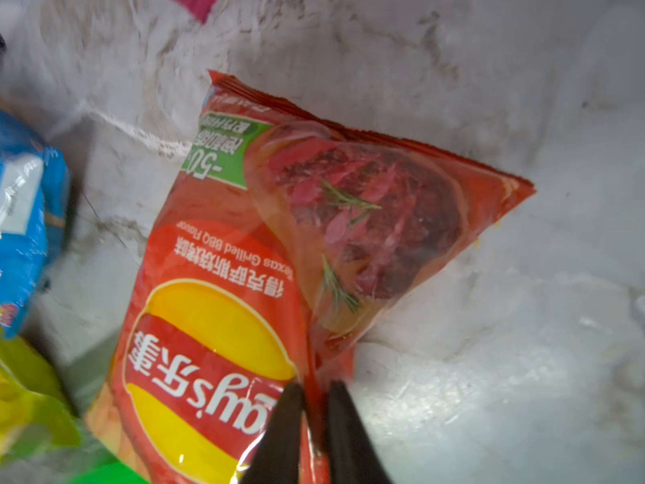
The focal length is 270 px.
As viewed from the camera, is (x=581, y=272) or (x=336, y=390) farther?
(x=581, y=272)

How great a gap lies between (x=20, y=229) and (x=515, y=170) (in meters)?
0.348

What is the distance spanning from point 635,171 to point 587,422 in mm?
112

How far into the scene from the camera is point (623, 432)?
0.132 metres

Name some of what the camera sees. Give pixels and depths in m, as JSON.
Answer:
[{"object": "orange-red bag", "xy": [228, 288], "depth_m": 0.093}]

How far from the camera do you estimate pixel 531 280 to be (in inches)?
5.38

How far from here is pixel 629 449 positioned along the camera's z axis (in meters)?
0.133

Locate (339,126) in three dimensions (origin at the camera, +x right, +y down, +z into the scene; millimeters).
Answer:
(9, -62, 157)

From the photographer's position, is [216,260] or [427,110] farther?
[427,110]

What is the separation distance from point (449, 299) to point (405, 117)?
95mm

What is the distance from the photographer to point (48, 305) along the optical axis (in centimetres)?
30.6

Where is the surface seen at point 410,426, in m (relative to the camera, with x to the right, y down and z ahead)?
(0.054, 0.106, 0.169)

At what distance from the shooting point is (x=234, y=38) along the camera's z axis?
0.175 metres

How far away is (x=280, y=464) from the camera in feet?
0.198

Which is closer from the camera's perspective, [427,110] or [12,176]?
[427,110]

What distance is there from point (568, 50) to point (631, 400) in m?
0.151

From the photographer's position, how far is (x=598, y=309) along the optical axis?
12.9cm

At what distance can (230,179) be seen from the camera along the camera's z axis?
101 millimetres
